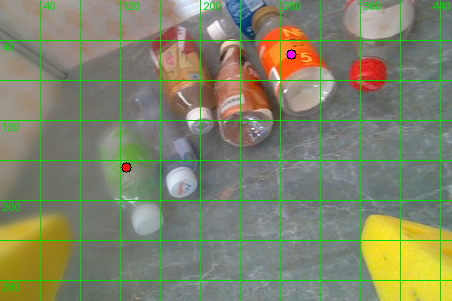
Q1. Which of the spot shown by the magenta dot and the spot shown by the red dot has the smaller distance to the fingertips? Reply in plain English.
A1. Weighing the spot shown by the magenta dot against the spot shown by the red dot, the one closer to the hand is the spot shown by the magenta dot.

